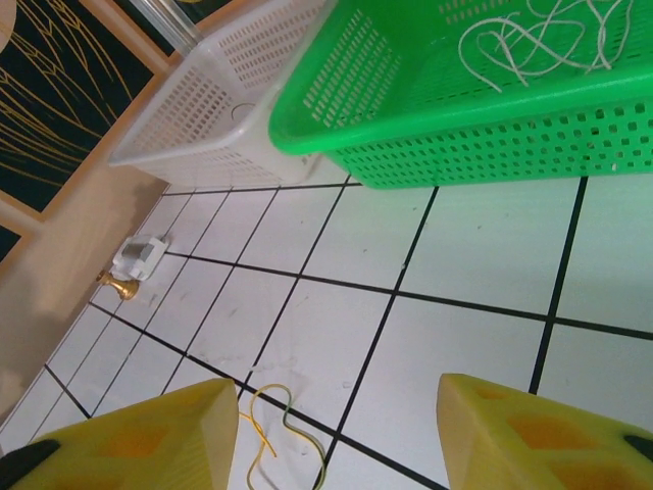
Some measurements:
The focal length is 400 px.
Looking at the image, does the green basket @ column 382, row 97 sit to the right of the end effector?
yes
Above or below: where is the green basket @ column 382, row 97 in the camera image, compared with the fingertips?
above
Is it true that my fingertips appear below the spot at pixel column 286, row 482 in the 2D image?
no
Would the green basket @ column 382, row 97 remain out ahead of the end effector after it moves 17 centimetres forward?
yes
